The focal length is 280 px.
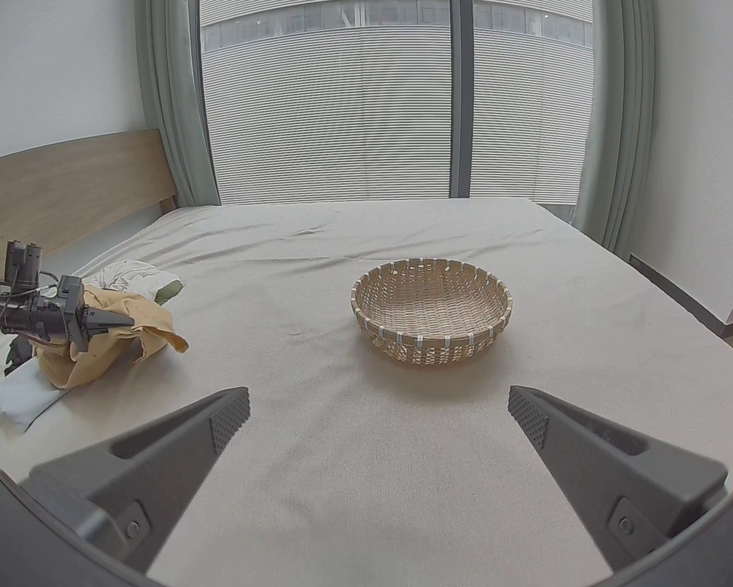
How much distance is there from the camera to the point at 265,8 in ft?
3.11

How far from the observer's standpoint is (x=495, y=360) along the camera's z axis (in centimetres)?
42.5

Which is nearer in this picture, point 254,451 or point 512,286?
point 254,451

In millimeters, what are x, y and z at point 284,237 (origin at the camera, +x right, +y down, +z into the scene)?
(-285, -188, 941)

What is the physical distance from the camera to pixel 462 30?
0.89 metres

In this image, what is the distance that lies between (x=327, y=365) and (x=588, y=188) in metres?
1.55

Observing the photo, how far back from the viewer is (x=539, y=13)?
2.634 ft

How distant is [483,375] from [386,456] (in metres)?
0.19

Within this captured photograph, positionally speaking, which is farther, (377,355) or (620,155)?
(620,155)

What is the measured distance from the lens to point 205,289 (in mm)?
676

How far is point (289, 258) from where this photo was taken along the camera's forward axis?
0.79m

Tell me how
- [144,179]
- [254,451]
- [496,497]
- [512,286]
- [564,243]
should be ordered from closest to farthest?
[496,497] < [254,451] < [512,286] < [564,243] < [144,179]

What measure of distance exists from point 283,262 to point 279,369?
39.6 cm

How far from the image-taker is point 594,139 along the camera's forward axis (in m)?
1.02

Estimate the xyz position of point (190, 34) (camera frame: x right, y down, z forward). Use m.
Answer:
(-0.972, -1.324, 0.958)

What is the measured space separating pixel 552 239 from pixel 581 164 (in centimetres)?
82.6

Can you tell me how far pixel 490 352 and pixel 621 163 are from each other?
1.47 metres

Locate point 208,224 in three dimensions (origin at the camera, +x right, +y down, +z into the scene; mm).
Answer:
(-705, -288, 1125)

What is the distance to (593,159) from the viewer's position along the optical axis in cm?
106.7

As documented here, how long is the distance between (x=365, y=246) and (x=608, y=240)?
144.0 cm

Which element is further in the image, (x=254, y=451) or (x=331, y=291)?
(x=331, y=291)

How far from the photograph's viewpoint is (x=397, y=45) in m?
1.05

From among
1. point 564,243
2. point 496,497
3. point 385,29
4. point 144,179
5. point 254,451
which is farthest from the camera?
point 144,179
